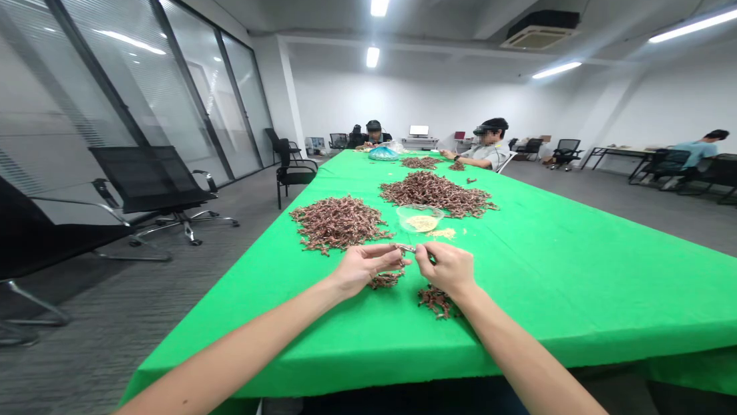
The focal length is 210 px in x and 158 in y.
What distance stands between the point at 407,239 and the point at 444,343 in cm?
31.6

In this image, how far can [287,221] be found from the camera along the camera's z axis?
0.662 m

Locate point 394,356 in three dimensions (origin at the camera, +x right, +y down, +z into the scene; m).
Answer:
(0.035, 0.271, 0.269)

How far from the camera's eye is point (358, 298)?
1.180ft

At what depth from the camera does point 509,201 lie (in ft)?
2.874

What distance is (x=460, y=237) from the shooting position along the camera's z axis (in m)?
0.568

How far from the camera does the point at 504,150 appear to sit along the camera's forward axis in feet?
6.181

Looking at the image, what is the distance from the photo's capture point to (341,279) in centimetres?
30.4

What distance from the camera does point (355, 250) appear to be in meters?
0.355

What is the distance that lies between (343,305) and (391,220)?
38.0 cm

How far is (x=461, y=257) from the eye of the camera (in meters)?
0.310

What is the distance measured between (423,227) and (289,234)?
0.373 metres

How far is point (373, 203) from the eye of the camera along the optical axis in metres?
0.825

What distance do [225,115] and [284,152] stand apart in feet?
16.866

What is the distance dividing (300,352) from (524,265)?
46.3cm

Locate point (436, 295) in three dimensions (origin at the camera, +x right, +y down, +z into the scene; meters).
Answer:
(0.119, 0.206, 0.350)

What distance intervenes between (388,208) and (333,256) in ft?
1.169

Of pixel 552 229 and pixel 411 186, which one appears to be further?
pixel 411 186

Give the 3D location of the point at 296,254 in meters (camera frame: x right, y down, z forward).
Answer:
(-0.163, 0.142, 0.489)
